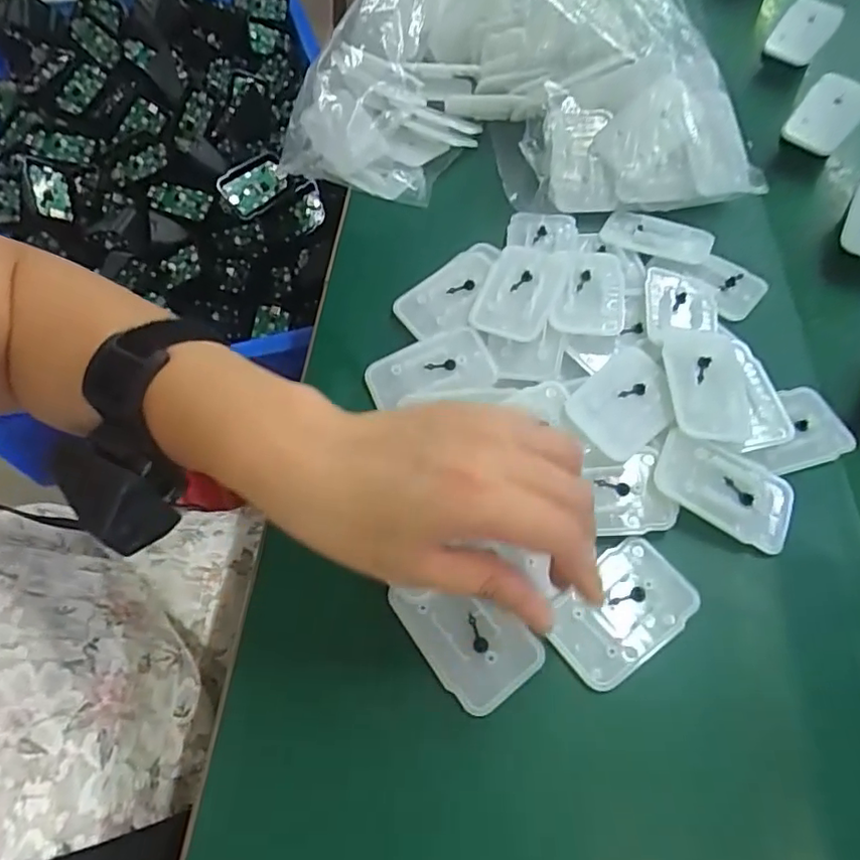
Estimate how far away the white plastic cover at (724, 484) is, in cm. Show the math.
Edges: (657, 459), (790, 522)
Real size ≈ 7.2 cm
Size in pixels = sqrt((790 - 657)^2 + (522 - 459)^2) = 147 px
Focal length ≈ 600 px
Distance = focal length * real size / size in pixels = 600 * 7.2 / 147 = 29.4 cm
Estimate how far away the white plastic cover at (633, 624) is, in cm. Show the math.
Edges: (672, 565), (570, 668)
Real size ≈ 6.6 cm
Size in pixels = sqrt((672 - 570)^2 + (668 - 565)^2) = 145 px
Distance = focal length * real size / size in pixels = 600 * 6.6 / 145 = 27.3 cm
